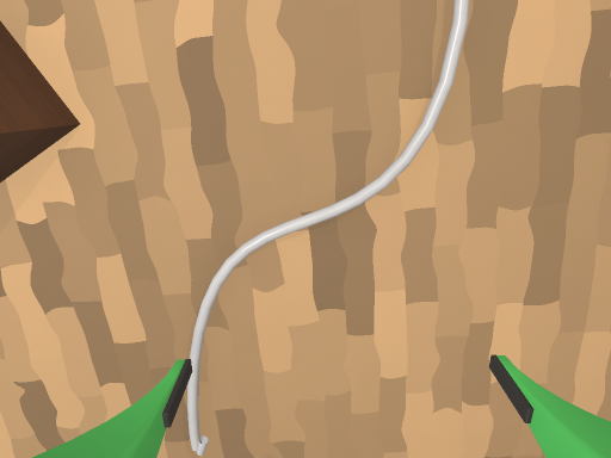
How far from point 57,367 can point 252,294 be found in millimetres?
130

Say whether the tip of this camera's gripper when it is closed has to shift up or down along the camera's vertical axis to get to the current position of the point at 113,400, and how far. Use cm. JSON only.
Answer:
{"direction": "down", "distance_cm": 6.3}

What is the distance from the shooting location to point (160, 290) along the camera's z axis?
0.225 m

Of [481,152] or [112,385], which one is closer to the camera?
[481,152]

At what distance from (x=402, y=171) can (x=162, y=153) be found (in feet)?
0.395

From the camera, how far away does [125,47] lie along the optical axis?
7.30 inches

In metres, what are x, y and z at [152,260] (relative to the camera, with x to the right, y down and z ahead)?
(-0.084, 0.017, 0.219)

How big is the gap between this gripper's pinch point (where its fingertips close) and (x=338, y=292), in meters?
0.095

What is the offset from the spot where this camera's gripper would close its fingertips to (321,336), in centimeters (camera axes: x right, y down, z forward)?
(-0.2, 2.0, 10.3)

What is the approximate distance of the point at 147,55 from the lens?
186 mm

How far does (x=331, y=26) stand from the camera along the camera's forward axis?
182mm

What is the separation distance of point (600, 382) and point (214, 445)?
0.244 meters

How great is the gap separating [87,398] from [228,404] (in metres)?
0.088

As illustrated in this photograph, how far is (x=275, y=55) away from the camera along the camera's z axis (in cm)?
18.6

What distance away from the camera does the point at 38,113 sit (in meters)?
0.170

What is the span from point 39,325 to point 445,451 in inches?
10.35

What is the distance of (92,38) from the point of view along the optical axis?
0.605 feet

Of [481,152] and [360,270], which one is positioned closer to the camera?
[481,152]

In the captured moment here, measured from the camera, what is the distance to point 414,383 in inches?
9.58

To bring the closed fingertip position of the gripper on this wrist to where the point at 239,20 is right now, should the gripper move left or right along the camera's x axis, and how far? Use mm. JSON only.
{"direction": "left", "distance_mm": 42}

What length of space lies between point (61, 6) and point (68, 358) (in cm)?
19.0

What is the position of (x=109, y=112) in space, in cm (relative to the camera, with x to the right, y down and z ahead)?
(-9.6, -5.7, 19.5)

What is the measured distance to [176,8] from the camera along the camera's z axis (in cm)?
18.0

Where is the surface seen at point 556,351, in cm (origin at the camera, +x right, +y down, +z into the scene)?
(14.8, 7.2, 23.5)
